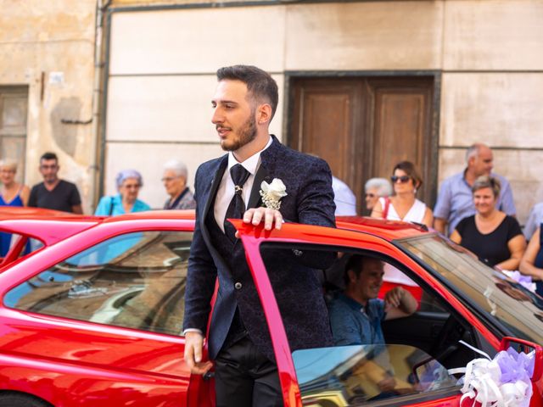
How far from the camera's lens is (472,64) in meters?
8.01

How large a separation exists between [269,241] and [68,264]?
4.84ft

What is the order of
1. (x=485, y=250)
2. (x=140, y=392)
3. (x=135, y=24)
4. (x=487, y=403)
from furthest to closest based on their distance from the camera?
(x=135, y=24), (x=485, y=250), (x=140, y=392), (x=487, y=403)

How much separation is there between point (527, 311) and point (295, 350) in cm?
121

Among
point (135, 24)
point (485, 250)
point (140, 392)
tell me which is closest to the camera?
point (140, 392)

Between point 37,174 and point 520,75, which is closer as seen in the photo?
point 520,75

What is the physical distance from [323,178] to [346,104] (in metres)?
6.20

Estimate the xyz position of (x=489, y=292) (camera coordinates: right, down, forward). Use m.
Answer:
(0.88, 0.36, 3.20)

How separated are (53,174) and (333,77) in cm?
316

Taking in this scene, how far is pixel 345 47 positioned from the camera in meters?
8.41

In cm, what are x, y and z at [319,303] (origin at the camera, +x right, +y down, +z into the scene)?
(16, 33, 265)

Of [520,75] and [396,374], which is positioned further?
[520,75]

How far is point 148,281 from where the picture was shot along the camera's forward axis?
3646 mm

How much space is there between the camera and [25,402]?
11.0ft

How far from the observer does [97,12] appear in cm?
948

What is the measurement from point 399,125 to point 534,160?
4.91 feet

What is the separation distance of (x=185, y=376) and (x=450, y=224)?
4307 millimetres

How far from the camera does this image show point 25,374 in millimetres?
3312

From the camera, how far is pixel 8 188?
8.03m

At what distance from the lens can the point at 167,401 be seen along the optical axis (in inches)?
125

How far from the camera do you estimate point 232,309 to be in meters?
2.68

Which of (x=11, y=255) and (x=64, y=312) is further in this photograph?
(x=11, y=255)

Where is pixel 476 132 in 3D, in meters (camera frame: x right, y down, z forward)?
(2.07, -0.71, 7.96)
